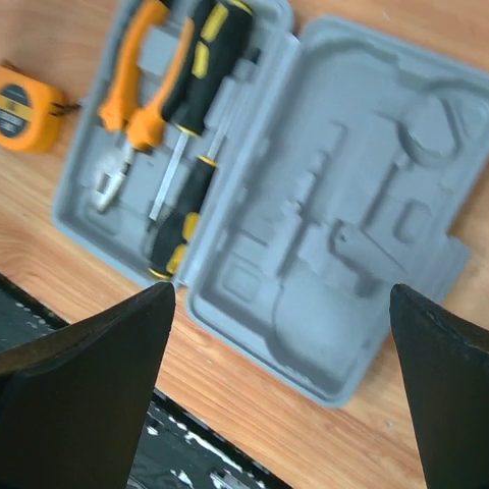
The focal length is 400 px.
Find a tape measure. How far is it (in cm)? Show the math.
Location: (25, 112)
Opposite edges: (4, 147), (40, 81)
Apparent size = sqrt((40 - 4)^2 + (147 - 81)^2) = 75 px
Actual size ≈ 5.8 cm
Distance from the camera = focal length * actual size / apparent size = 400 * 5.8 / 75 = 30.9 cm
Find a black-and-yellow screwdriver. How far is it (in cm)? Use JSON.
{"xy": [222, 45], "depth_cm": 23.7}
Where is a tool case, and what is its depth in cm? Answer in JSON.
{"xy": [363, 137], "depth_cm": 22.9}
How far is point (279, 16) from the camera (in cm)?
22.8
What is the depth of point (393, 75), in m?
0.22
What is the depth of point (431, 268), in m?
0.20
